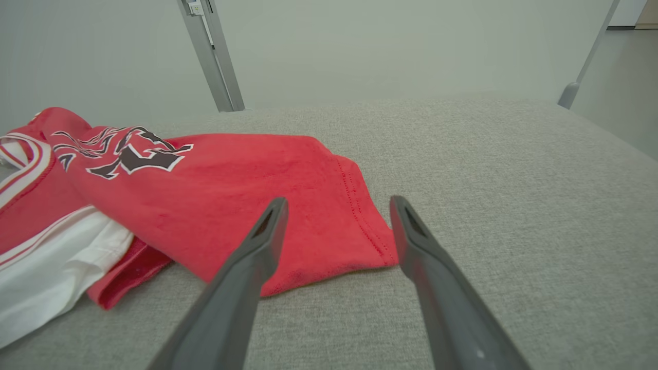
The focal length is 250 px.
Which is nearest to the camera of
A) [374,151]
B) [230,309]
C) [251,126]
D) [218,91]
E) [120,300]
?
[230,309]

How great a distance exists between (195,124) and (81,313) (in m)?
0.250

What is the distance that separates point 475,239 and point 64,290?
264 millimetres

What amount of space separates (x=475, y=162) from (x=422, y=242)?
0.188m

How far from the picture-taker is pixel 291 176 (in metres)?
0.198

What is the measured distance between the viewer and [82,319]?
14.2 centimetres

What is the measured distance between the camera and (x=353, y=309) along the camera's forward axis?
0.140m

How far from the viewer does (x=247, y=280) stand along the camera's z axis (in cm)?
7.1

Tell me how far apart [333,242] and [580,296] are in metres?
0.145

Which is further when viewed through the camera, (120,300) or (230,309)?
(120,300)

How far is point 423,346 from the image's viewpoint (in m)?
0.126

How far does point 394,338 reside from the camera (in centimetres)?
12.9

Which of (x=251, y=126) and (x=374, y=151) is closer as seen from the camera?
(x=374, y=151)

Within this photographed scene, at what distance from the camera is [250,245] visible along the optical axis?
83 mm

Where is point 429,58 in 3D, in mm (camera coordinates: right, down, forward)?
(258, -324, 638)

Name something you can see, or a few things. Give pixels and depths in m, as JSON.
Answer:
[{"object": "metal post", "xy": [211, 56], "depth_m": 0.607}]

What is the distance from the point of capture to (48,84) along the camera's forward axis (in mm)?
615

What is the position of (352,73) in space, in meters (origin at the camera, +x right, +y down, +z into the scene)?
(0.064, -0.289, 0.653)
